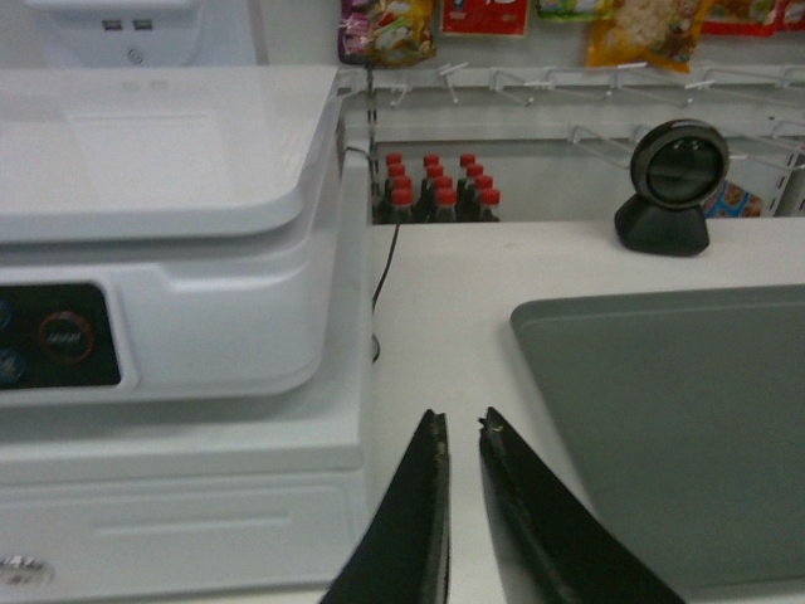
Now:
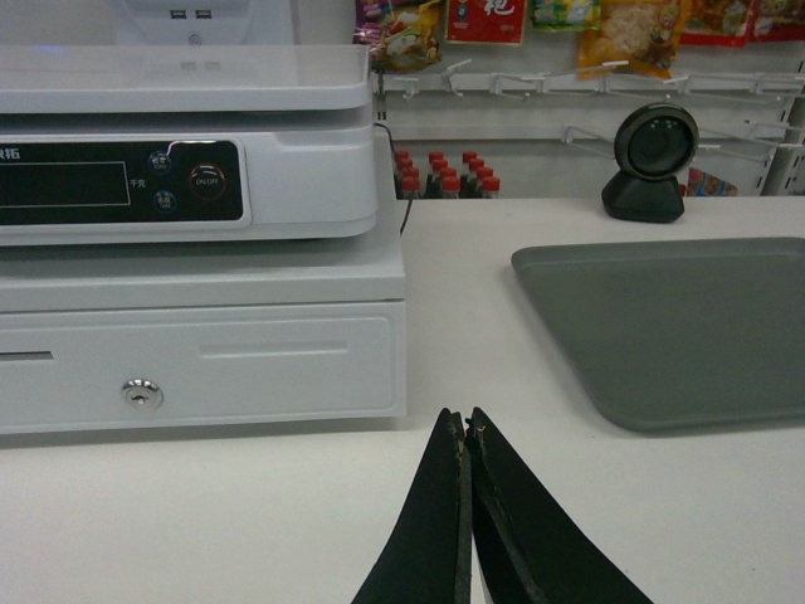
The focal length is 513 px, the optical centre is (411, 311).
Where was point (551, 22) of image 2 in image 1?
[558, 10]
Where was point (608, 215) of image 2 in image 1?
[621, 246]
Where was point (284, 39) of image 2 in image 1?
[244, 52]
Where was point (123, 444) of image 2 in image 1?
out of view
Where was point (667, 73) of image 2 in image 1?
[685, 67]
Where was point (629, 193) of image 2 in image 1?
[646, 222]
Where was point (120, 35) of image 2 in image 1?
[46, 50]
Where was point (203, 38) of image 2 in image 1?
[144, 53]
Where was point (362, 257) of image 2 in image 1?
[306, 402]
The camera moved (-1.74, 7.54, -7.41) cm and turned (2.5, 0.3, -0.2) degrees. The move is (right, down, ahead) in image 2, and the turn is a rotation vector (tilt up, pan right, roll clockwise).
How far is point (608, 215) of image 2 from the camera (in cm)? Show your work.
Match in image 1: (621, 246)
Lens distortion: small
With the camera's turn undone = (621, 246) rotated by (-2.5, -0.3, 0.2) degrees = (617, 269)
Parallax in y = 269 − 215 = 54 px
Pixels from centre = 269 − 311 = -42 px
Depth = (focal length × move down − pixels from centre × move ahead) / parallax = (513 × 7.54 − (-42) × (-7.41)) / 54 = (3868.02 − 311.22) / 54 = 3556.8 / 54 = 65.9 cm
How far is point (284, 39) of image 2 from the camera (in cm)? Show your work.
Match in image 1: (244, 52)
Lens distortion: small
With the camera's turn undone = (244, 52) rotated by (-2.5, -0.3, 0.2) degrees = (245, 79)
Parallax in y = 79 − 39 = 40 px
Pixels from centre = 79 − 311 = -232 px
Depth = (focal length × move down − pixels from centre × move ahead) / parallax = (513 × 7.54 − (-232) × (-7.41)) / 40 = (3868.02 − 1719.12) / 40 = 2148.9 / 40 = 53.7 cm
